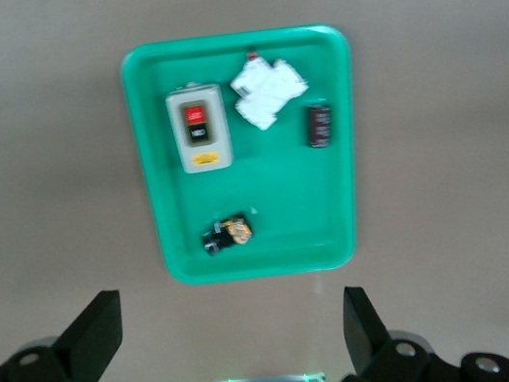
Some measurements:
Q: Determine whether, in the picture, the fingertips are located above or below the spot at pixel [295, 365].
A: Above
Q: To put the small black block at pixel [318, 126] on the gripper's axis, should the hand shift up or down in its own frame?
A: Up
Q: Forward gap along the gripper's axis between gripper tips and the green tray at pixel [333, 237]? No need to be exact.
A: About 15 in
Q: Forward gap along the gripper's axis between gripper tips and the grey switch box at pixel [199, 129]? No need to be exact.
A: About 11 in
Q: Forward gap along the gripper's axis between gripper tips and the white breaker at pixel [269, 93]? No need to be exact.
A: About 11 in
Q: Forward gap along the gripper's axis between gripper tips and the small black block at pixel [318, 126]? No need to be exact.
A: About 12 in
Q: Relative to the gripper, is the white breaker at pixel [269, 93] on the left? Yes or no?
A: No
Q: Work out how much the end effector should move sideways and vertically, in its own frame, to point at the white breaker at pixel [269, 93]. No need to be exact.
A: 1 in right, 4 in up
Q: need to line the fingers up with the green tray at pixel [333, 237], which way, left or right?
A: Right
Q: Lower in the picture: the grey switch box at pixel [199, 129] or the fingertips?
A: The fingertips
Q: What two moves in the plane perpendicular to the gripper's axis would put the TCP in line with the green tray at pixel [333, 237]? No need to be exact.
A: 5 in right, 4 in down
